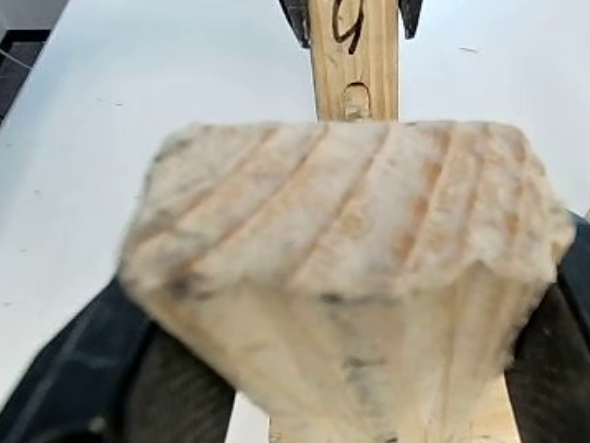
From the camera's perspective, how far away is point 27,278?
32.2 cm

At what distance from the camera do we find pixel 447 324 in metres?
0.064

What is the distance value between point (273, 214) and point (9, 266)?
31.4 centimetres

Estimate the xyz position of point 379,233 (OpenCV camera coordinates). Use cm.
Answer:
(1.0, 0.1, 5.9)

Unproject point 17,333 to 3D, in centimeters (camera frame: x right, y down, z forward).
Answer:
(-14.7, 5.9, 29.8)

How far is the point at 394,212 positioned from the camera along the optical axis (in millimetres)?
61

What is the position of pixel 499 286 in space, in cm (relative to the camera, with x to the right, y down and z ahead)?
(2.5, 0.8, 5.9)

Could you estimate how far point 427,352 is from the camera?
0.224ft

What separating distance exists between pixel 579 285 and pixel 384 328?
2.5 centimetres

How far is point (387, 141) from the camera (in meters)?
0.068

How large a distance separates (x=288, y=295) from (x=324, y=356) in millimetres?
15

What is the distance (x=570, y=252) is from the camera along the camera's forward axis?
2.45 inches

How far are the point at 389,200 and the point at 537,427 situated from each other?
37mm

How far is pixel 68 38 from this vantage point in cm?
51.2

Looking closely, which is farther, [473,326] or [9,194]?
[9,194]

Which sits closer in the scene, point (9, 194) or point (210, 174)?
point (210, 174)

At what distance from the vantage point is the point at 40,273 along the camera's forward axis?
32.4 cm

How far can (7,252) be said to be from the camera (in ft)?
1.102

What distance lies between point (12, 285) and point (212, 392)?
0.287m
